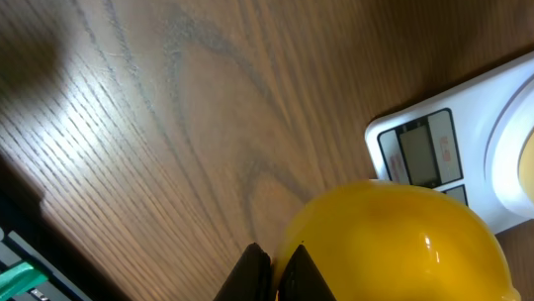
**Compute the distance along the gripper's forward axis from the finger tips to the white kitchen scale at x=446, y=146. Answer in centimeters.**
Looks like 14.7 centimeters.

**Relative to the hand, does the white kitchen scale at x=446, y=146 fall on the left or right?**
Right for the white kitchen scale at x=446, y=146.

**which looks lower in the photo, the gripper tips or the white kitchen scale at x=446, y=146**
The gripper tips are lower in the photo.

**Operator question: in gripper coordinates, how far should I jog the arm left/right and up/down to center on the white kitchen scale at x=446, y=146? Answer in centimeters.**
Shift 12.9 centimeters right and 3.2 centimeters down.

